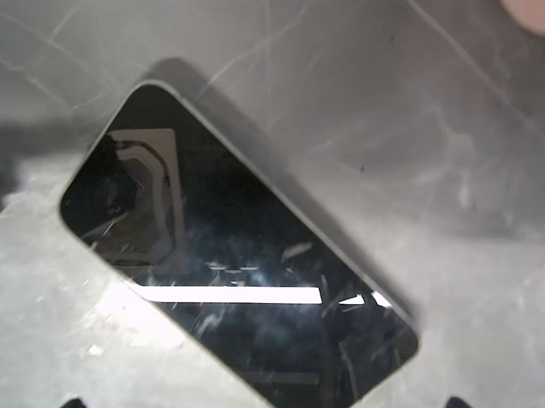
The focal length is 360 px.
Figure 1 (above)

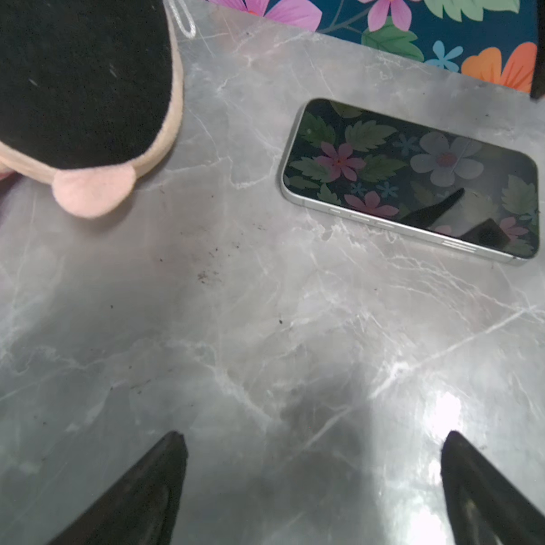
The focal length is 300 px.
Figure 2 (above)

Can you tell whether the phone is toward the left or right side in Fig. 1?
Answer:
left
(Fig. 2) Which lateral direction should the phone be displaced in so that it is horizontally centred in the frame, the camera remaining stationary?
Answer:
left
